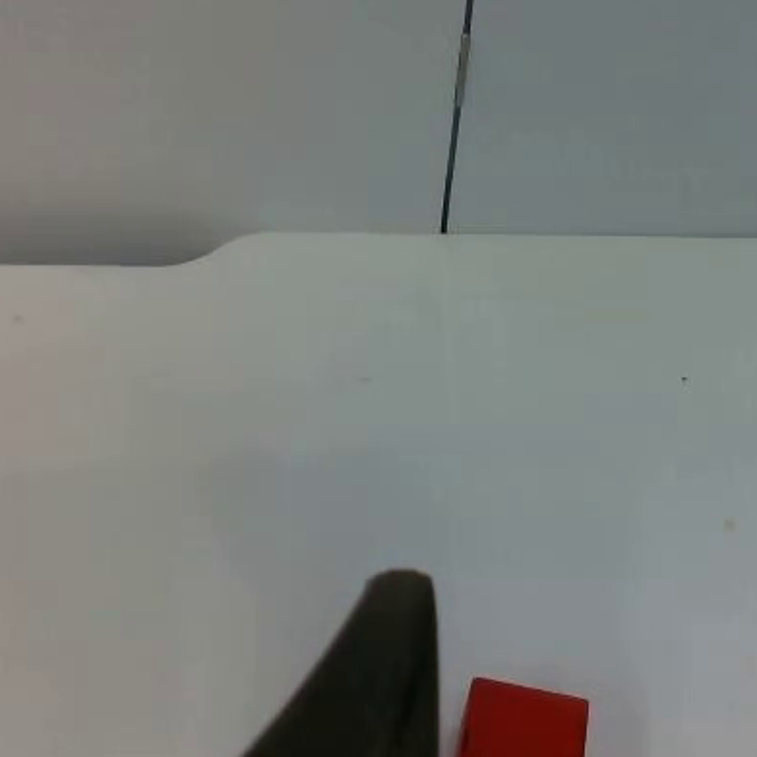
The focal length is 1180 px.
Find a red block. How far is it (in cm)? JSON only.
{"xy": [525, 725], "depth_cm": 46.3}
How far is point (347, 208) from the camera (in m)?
0.69
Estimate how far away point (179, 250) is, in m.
0.70
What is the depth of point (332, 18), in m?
0.58
